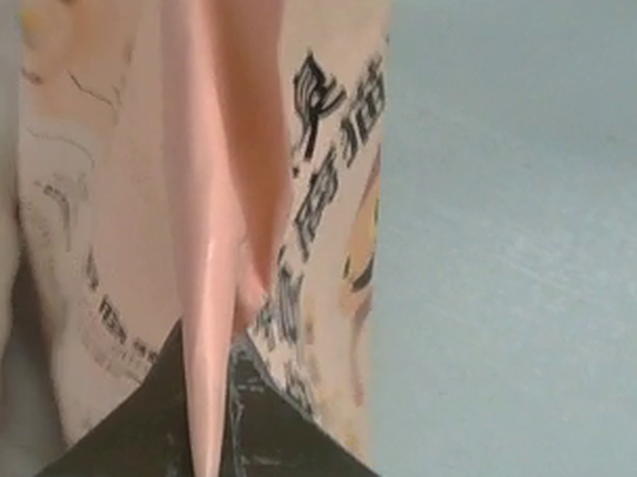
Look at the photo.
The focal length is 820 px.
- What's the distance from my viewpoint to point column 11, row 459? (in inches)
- Point column 11, row 459 appears at a camera distance of 15.2 in.
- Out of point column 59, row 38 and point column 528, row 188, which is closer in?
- From the camera's viewpoint, the closer of point column 59, row 38 and point column 528, row 188 is point column 59, row 38.
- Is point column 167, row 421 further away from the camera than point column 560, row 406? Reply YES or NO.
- NO.
